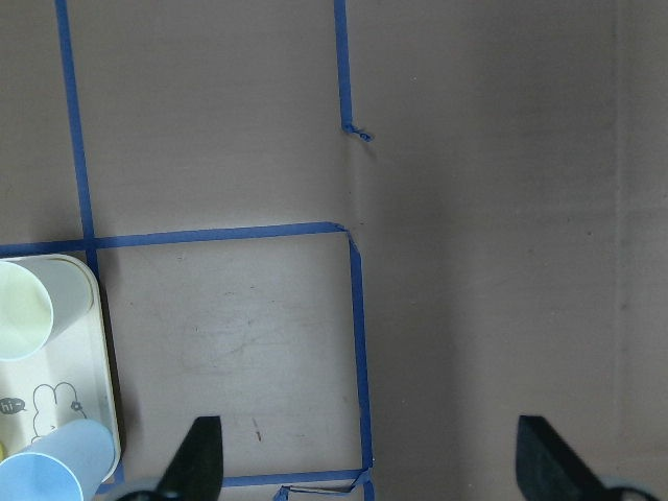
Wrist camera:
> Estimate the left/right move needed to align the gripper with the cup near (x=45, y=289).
left: 23.4 cm
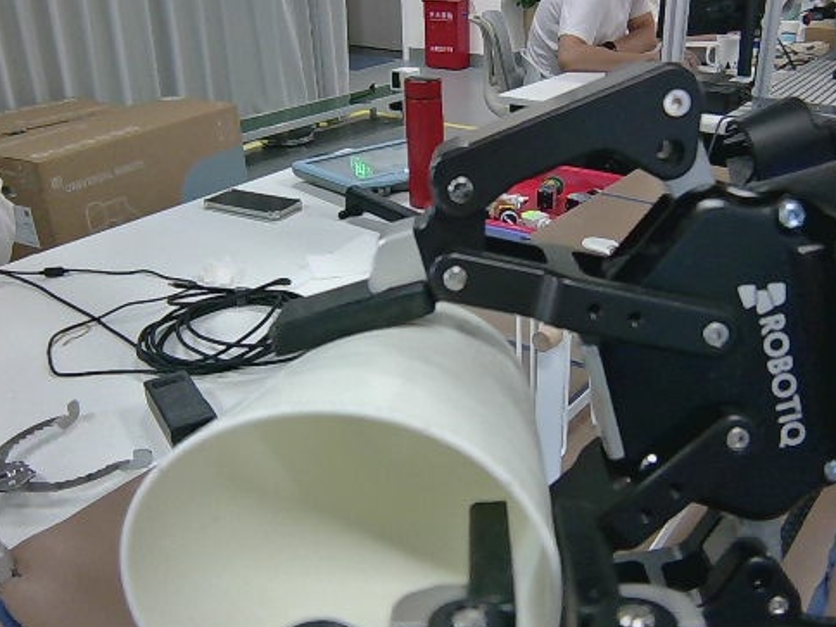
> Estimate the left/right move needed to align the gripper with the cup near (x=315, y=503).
left: 5.3 cm
